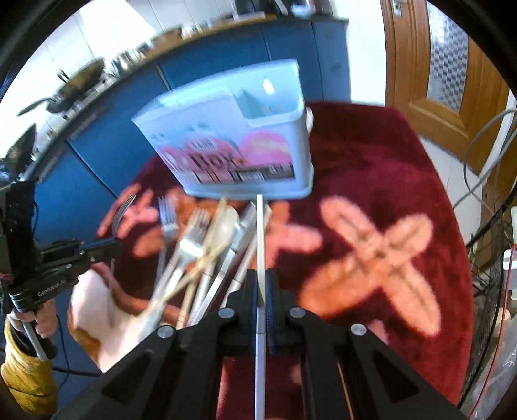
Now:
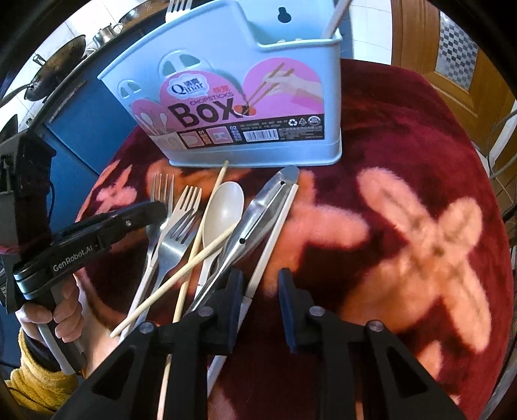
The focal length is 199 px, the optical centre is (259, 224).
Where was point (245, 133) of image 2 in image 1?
[241, 175]
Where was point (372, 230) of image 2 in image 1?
[324, 241]
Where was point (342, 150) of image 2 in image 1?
[312, 184]
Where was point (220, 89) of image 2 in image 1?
[224, 147]
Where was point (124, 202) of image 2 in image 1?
[146, 219]
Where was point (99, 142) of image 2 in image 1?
[115, 163]
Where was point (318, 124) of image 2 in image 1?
[290, 170]
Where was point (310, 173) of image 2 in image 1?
[285, 202]
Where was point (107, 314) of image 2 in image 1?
[130, 302]
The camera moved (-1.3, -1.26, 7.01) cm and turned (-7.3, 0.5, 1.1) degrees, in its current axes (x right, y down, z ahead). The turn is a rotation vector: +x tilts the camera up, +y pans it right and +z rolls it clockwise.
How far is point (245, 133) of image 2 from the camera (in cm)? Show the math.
In image 1: (241, 175)
Lens distortion: too large to triangulate
Depth by eye: about 14.2 cm
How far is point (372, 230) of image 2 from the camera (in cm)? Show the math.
In image 1: (324, 241)
Lens distortion: too large to triangulate
Depth by eye: about 12.0 cm
